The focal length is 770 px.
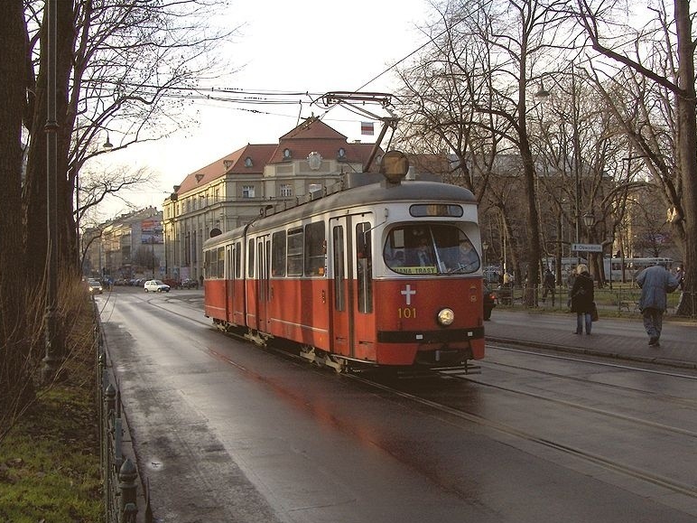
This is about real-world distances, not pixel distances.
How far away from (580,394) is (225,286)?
14431 mm

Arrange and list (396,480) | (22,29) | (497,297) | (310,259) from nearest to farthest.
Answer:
(396,480), (22,29), (310,259), (497,297)

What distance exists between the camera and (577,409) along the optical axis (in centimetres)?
966

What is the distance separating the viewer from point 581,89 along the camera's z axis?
42001mm

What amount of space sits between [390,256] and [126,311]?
32.8 metres

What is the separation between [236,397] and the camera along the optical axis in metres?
11.4

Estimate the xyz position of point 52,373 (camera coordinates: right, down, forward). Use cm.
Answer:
(-383, 145, 1000)

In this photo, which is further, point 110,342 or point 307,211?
point 110,342

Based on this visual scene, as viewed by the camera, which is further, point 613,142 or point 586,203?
point 586,203

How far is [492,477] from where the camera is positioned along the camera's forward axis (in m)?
6.67

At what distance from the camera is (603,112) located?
37.6 meters

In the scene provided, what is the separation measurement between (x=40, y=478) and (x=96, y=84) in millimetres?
16251

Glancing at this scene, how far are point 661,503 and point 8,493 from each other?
5.00 metres

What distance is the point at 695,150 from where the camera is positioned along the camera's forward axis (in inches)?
966

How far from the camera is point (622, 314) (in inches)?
1088

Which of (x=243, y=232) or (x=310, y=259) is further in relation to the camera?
(x=243, y=232)

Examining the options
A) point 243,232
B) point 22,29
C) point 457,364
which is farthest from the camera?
point 243,232

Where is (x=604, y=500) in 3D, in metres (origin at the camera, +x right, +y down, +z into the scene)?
(1.97, 1.84, 5.90)

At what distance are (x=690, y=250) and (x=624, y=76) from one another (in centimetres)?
1144

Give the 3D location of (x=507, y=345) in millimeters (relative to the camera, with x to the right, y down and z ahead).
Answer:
(3866, 2037, 18670)

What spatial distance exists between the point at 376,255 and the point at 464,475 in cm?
517

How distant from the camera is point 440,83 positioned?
33.7 metres

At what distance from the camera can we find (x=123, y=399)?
11.7 meters
